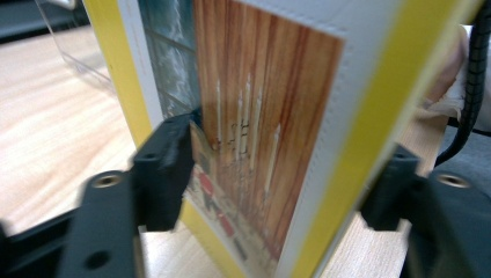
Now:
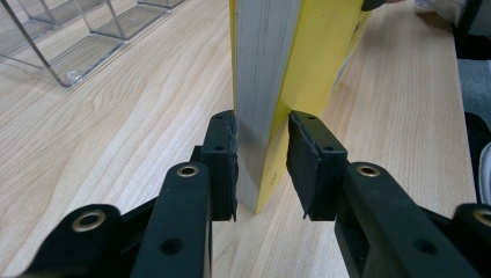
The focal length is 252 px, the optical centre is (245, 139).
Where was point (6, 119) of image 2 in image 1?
[78, 110]
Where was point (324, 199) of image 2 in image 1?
on the gripper
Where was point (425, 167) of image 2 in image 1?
hidden
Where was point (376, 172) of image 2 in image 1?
on the gripper
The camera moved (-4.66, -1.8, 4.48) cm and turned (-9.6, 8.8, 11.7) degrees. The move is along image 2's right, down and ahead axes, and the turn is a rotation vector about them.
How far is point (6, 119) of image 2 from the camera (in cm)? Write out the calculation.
Match in image 1: (78, 110)
Lens distortion: small
Corrected for the turn = (78, 110) rotated by (9.6, -8.8, -11.7) degrees = (3, 104)
Shift in y = 104 − 119 = -15 px
Pixels from centre = 104 − 139 = -35 px
Depth = (focal length × move down − pixels from centre × move ahead) / shift = (252 × (-1.8) − (-35) × 4.48) / (-15) = (-453.6 − (-156.8)) / (-15) = -296.8 / (-15) = 19.8 cm
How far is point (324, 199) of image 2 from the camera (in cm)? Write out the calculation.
Match in image 1: it moves with the camera, so can't triangulate
Estimated depth ≈ 8.0 cm
